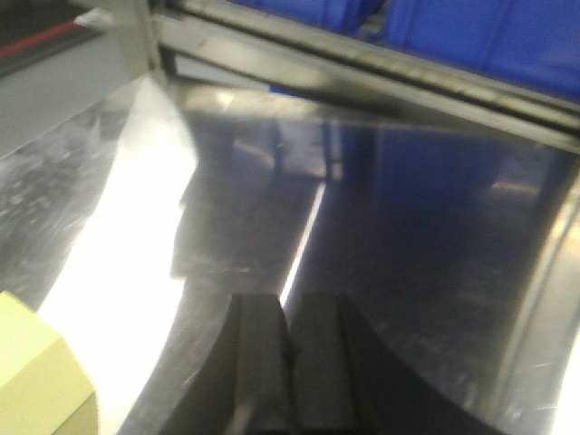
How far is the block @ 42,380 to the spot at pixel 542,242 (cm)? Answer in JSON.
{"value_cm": 38.1}
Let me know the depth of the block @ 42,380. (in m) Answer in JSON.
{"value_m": 0.243}
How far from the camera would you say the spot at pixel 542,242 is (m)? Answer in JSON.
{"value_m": 0.384}
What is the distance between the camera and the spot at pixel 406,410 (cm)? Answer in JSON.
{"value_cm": 6.8}
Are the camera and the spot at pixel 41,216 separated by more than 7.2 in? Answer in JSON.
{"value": true}
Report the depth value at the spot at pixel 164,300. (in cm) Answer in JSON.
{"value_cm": 33.2}
